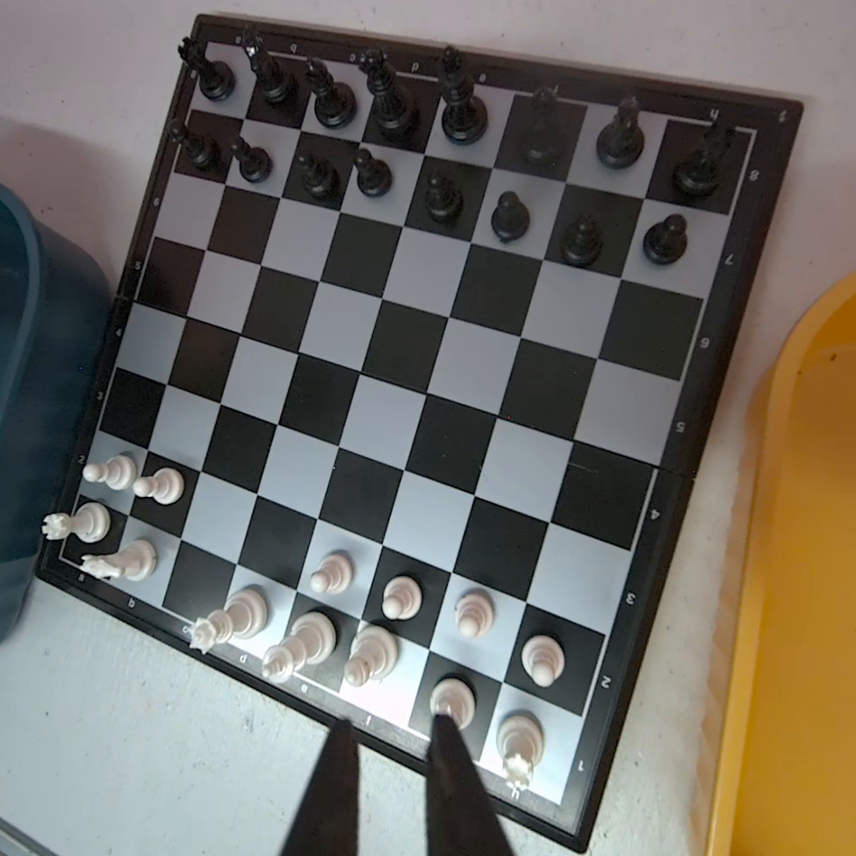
will need to grip the black-framed chequered board, how wide is it
(Unit: cm) Return JSON.
Answer: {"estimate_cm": 27.6}
Could you estimate how far the black-framed chequered board is from the camera in cm? Return JSON.
Answer: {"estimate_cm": 25.7}
